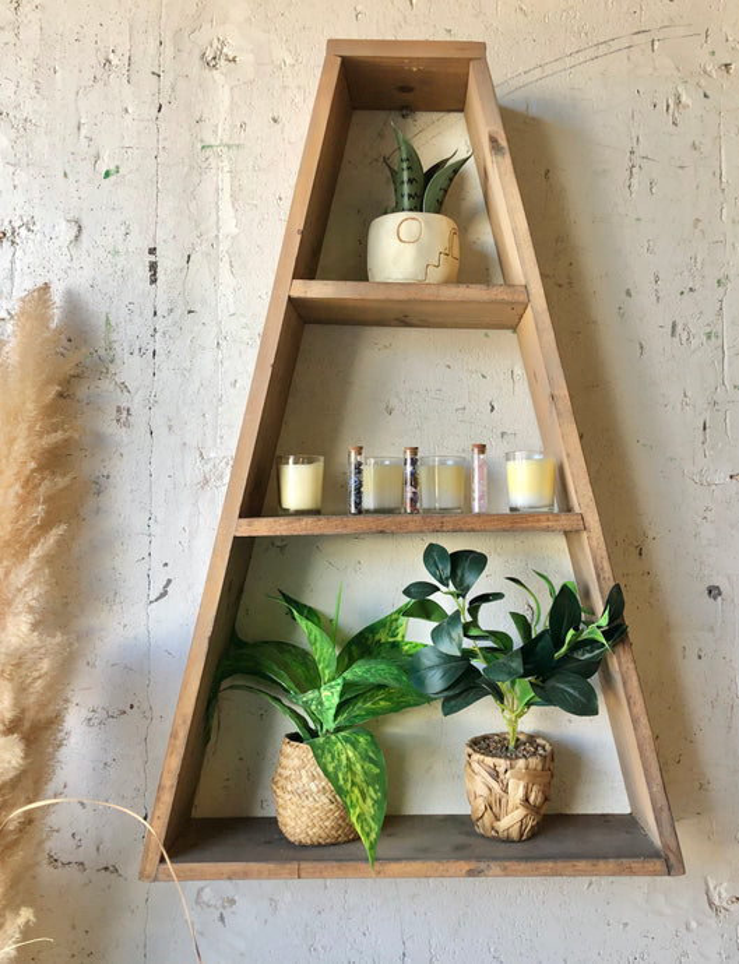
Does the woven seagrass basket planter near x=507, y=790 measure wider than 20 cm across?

No.

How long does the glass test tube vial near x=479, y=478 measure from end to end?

7.6 cm.

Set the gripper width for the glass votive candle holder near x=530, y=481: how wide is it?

4.9 cm.

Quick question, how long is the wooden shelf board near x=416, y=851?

51.4 cm.

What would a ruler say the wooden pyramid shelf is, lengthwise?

88.7 cm.

